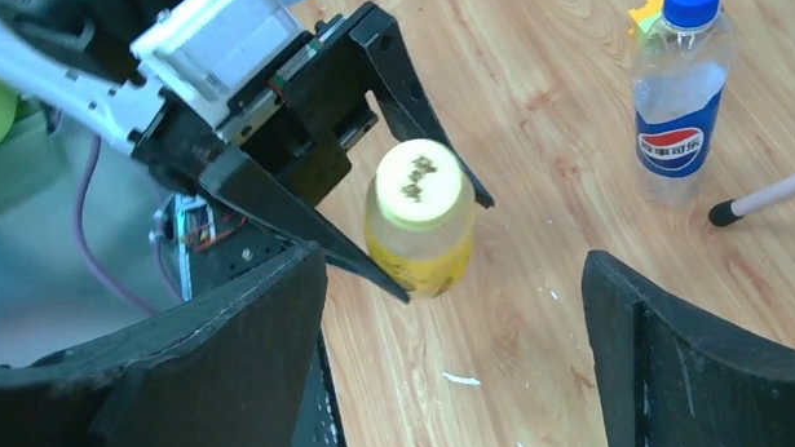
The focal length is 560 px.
**If air were blown at the bottle at x=687, y=51 from the outside inward toward the photo's middle, which way would the bottle at x=687, y=51 be pushed, left or right?**
left

**To get the blue cap at x=690, y=3 sliding away from the yellow cap at x=420, y=184, which side of it do I hit, right or left, camera view?**
left

**If a radar at the camera scanned the scene, which of the yellow cap at x=420, y=184 or the bottle at x=687, y=51 would give the shorter echo delay?**
the yellow cap

**Would a camera move just long enough to touch the blue cap at x=690, y=3 be too short to touch the yellow cap at x=420, y=184?**
no

**Once the image is turned upside down by a half-turn rotation, is the blue cap at x=690, y=3 on the right or left of the yellow cap at x=420, y=184?**
left

**If the screen darkens row by row starting at the bottom, which of the bottle at x=687, y=51 or the yellow cap at x=420, y=184 goes dark first?**
the yellow cap

